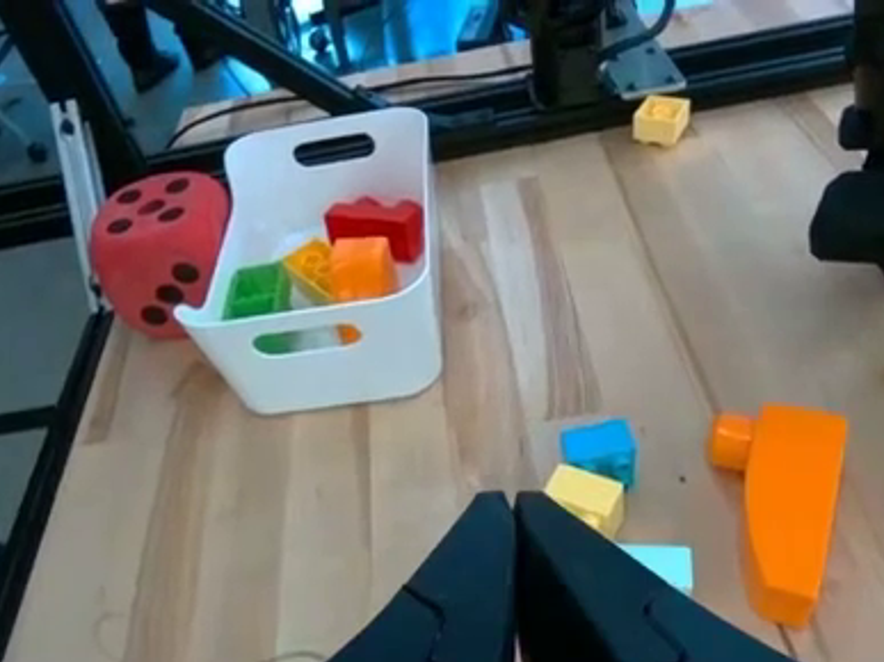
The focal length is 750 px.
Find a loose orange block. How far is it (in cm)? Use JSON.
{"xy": [784, 494], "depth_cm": 31.6}
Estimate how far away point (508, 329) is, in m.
0.45
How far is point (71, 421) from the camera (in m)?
0.47
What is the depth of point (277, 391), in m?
0.42
